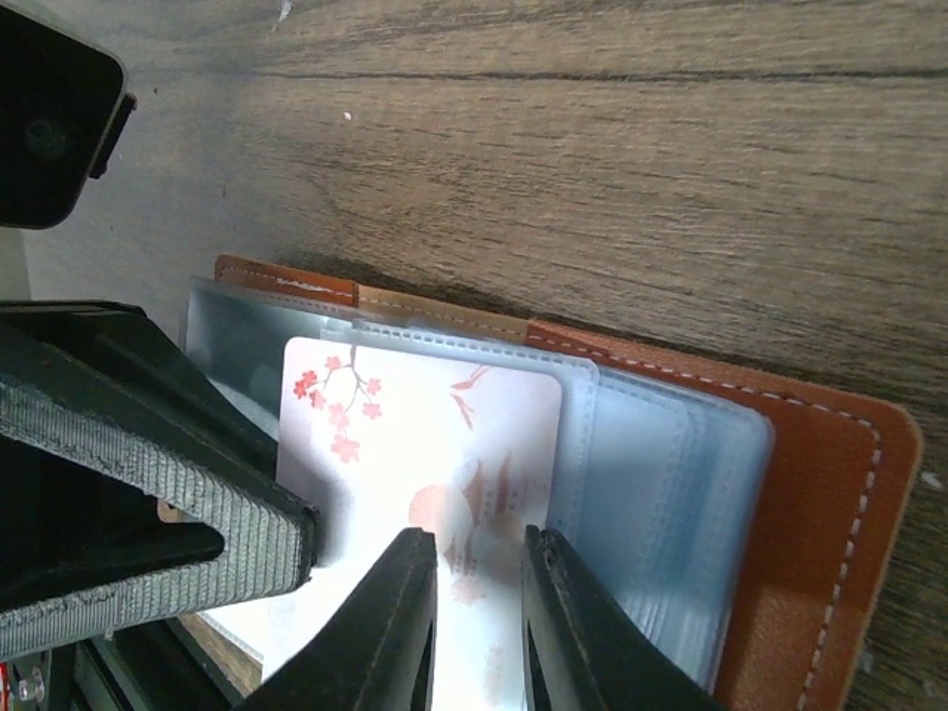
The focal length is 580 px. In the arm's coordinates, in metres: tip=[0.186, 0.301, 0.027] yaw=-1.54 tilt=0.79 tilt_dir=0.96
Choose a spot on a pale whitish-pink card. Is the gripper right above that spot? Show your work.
Pale whitish-pink card: pixel (396, 440)
Going straight down, the gripper lands at: (495, 557)
Gap right in the picture: about -0.018 m
Gap up in the picture: about 0.020 m
Picture right, in the arm's axes = (cos(yaw), sin(yaw)) = (cos(-1.54), sin(-1.54)) = (0.031, -1.000)
Picture up, in the arm's axes = (-sin(yaw), cos(yaw)) = (1.000, 0.031)
Move = gap right * picture right + gap up * picture up = -0.018 * (0.031, -1.000) + 0.020 * (1.000, 0.031) = (0.019, 0.019) m
New position = tip + move = (0.186, 0.301) + (0.019, 0.019) = (0.205, 0.320) m
Distance to move = sqrt(0.019^2 + 0.019^2) = 0.027 m
Lined up (within 0.02 m)? 0.027 >= 0.02, so no
